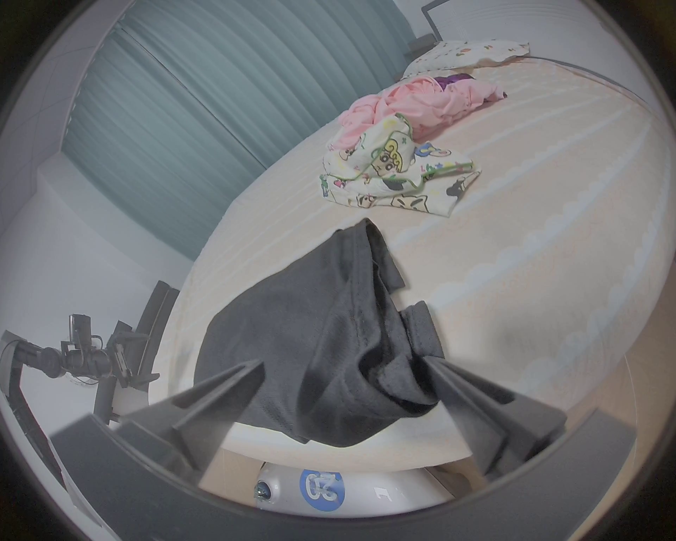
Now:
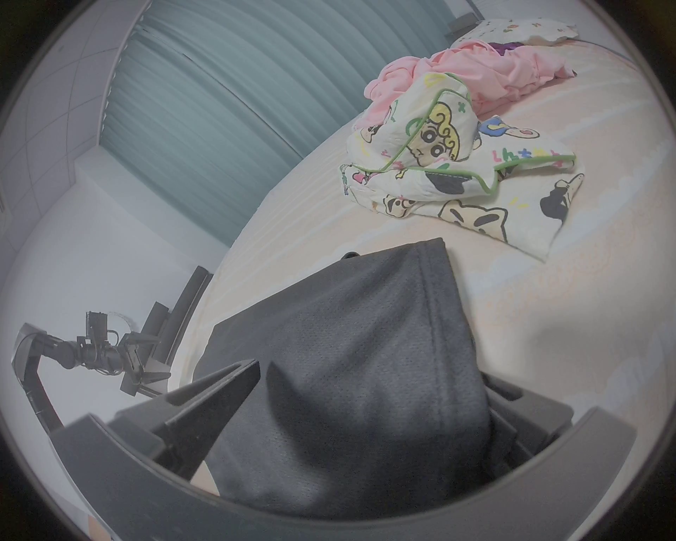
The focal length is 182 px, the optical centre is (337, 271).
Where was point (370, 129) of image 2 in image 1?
[347, 151]
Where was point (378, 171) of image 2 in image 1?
[351, 179]
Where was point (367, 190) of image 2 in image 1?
[344, 192]
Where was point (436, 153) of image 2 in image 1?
[388, 168]
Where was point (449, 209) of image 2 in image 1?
[396, 199]
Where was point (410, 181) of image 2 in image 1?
[373, 185]
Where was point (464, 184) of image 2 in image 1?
[403, 184]
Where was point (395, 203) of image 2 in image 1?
[364, 198]
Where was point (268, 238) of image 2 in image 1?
[251, 237]
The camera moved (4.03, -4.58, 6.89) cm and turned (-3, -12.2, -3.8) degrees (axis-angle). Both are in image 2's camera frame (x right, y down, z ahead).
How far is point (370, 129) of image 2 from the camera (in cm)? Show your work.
In image 1: (347, 151)
Lens distortion: too large to triangulate
Depth by eye ≈ 13.4 cm
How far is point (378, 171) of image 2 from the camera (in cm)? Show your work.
In image 1: (351, 179)
Lens distortion: too large to triangulate
Depth by eye ≈ 14.9 cm
